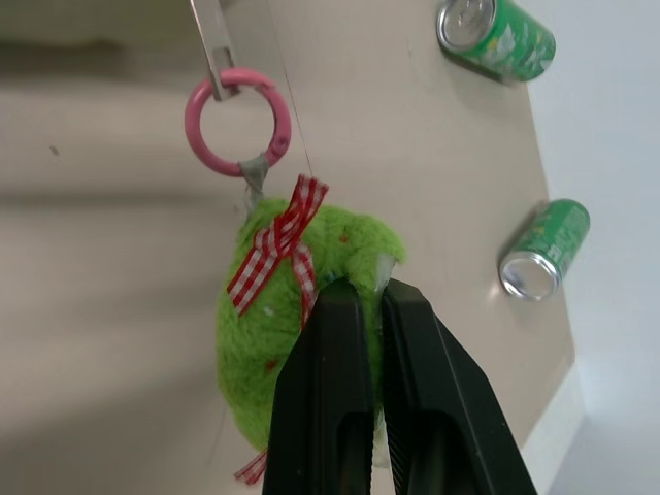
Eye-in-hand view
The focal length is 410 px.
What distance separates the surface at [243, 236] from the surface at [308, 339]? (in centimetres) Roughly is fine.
4cm
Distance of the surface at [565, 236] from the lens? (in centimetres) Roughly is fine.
44cm
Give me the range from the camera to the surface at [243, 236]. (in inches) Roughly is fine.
4in
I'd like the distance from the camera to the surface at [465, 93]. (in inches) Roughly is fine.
16in
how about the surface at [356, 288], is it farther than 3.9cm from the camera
yes
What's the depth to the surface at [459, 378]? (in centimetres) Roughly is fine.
7cm
